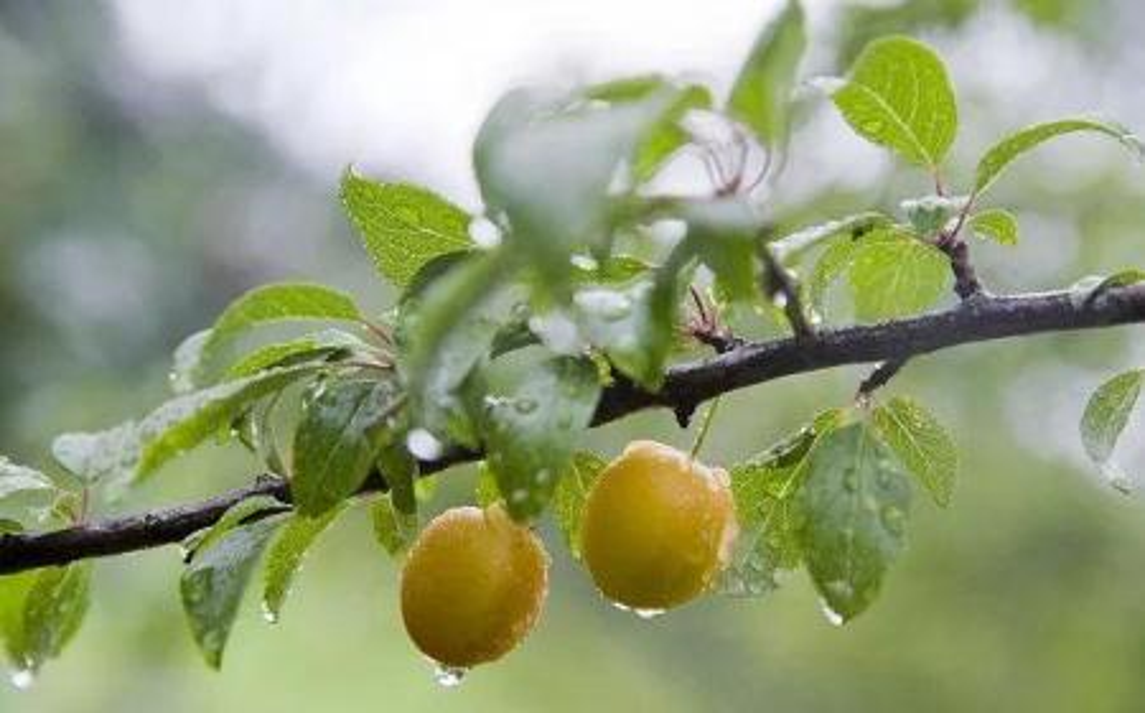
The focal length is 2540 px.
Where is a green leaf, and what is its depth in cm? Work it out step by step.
Location: (851, 518)
Opposite edges: (846, 620), (858, 423)
Span in pixels = √((858 − 846)² + (620 − 423)²) = 197 px
True span ≈ 3.7 cm
Depth = focal length × true span ÷ span in pixels = 2540 × 3.7 ÷ 197 = 47.7 cm
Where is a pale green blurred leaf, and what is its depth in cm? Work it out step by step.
Location: (250, 319)
Opposite edges: (176, 365), (344, 294)
Span in pixels = √((344 − 176)² + (365 − 294)²) = 182 px
True span ≈ 3.5 cm
Depth = focal length × true span ÷ span in pixels = 2540 × 3.5 ÷ 182 = 48.8 cm
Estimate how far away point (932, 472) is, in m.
0.54
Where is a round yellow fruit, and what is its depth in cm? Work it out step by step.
Location: (657, 528)
Opposite edges: (632, 607), (680, 451)
Span in pixels = √((680 − 632)² + (607 − 451)²) = 163 px
True span ≈ 3.1 cm
Depth = focal length × true span ÷ span in pixels = 2540 × 3.1 ÷ 163 = 48.3 cm
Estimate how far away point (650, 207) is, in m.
0.41
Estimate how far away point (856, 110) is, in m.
0.50
